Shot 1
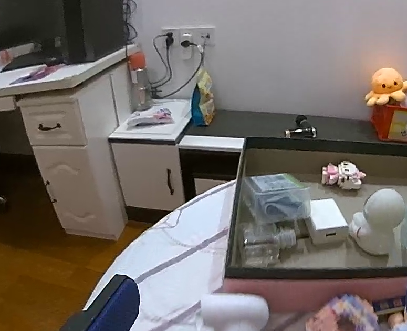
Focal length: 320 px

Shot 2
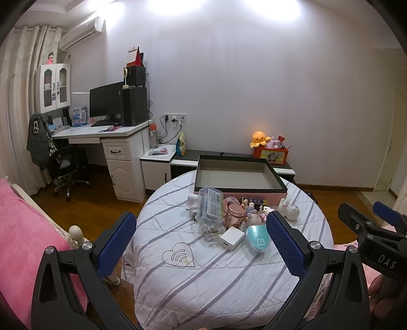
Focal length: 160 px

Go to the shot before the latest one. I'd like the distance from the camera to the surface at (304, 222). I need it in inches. Approximately 13.3 in
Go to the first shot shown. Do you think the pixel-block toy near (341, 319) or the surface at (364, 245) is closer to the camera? The pixel-block toy near (341, 319)
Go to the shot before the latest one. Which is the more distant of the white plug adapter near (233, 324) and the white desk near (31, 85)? The white desk
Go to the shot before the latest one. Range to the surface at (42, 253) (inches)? Approximately 52.5 in
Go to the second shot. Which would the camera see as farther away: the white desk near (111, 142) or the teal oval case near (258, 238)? The white desk
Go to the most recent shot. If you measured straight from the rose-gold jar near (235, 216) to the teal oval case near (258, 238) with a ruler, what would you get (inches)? Approximately 3.1 in
